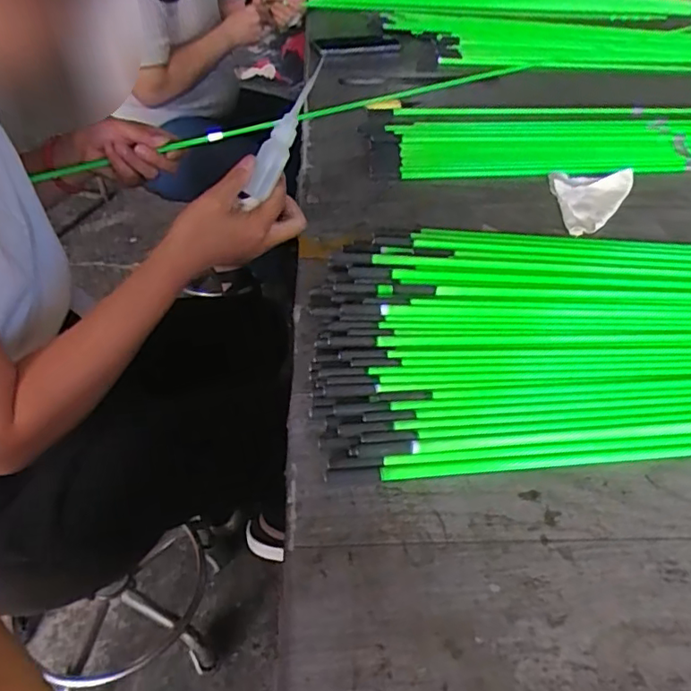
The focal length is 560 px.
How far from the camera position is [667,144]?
2.525 ft

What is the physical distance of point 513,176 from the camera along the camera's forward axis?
709mm

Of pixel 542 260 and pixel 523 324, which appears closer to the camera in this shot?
pixel 523 324

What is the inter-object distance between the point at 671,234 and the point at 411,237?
304 millimetres

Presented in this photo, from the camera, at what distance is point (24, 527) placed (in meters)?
0.602

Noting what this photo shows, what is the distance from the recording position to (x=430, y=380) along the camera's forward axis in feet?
1.396

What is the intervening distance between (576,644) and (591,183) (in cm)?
54.7

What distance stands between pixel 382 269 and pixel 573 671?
33.3cm

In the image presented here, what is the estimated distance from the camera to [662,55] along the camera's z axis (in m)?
1.130

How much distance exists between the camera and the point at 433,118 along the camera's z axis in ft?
2.732

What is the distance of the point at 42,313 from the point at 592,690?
1.949 feet

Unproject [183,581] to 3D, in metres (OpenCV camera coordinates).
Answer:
(-0.329, 0.478, 1.145)

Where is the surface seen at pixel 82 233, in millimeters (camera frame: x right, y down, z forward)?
(-1085, -464, 2333)

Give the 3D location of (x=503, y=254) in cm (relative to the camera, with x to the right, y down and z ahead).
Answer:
(14.9, -8.6, 53.3)

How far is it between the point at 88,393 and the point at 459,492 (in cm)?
32.6

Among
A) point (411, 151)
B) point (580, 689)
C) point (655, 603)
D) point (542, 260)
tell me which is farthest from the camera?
point (411, 151)

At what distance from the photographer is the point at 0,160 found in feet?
1.885

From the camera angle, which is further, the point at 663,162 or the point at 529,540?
the point at 663,162

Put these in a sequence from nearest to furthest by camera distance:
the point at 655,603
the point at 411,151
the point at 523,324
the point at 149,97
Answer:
the point at 655,603 → the point at 523,324 → the point at 411,151 → the point at 149,97

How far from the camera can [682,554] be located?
0.346 meters

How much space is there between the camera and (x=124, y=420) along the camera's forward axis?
0.700 meters

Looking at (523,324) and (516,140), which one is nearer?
(523,324)

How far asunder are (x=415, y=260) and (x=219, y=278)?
1.158 metres
